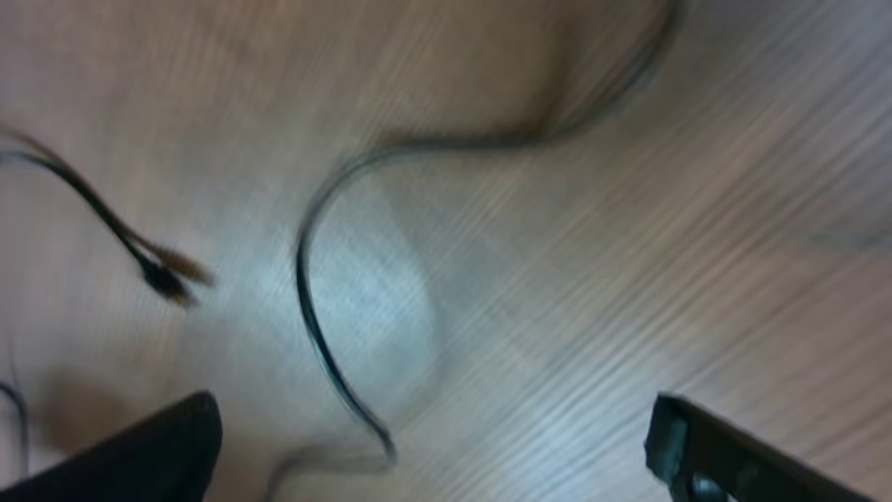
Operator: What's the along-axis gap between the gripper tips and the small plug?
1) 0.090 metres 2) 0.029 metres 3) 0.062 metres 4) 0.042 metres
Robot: 1
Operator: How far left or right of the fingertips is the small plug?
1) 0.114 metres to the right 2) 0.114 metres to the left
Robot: 2
